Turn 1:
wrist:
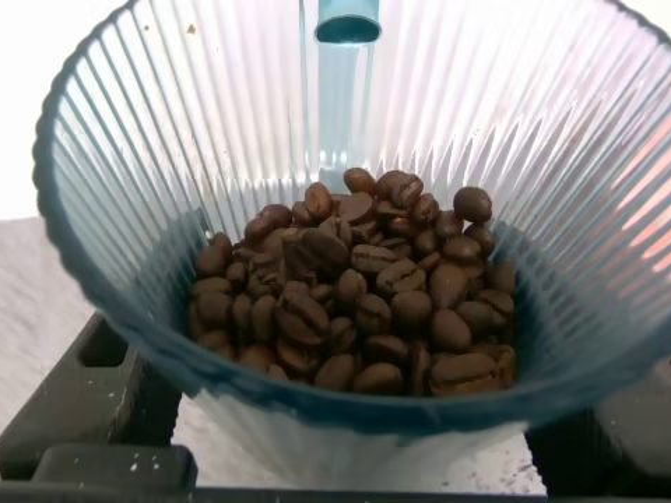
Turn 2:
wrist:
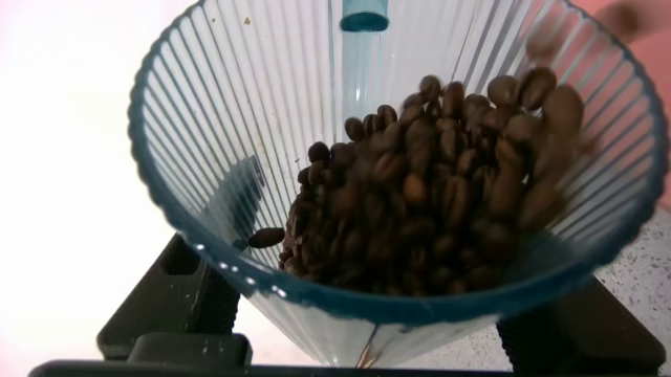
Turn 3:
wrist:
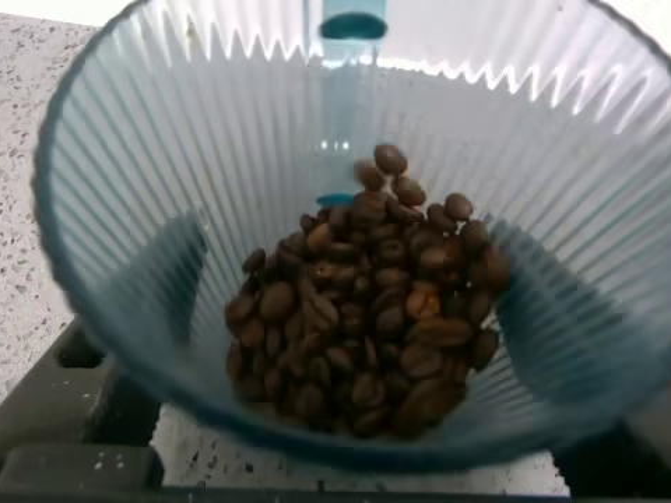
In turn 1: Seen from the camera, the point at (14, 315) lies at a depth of 27 centimetres.
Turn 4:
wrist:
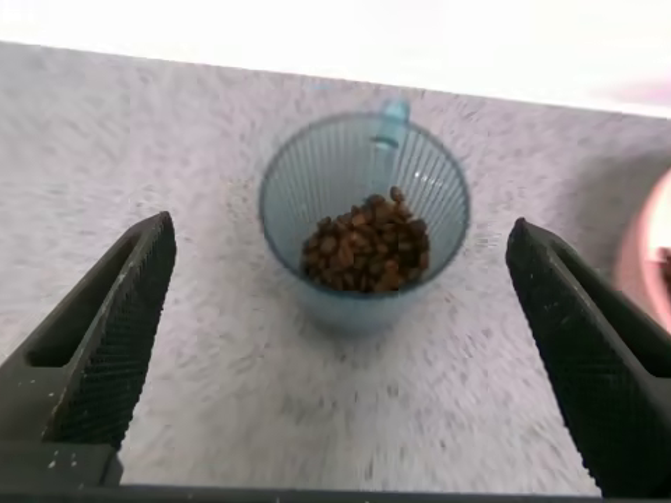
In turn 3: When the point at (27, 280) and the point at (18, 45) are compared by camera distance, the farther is the point at (18, 45).
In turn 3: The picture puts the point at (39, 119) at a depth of 20 centimetres.
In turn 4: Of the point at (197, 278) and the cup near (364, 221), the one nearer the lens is the cup near (364, 221).
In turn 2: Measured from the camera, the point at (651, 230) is 16 centimetres away.
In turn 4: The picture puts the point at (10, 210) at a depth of 30 centimetres.
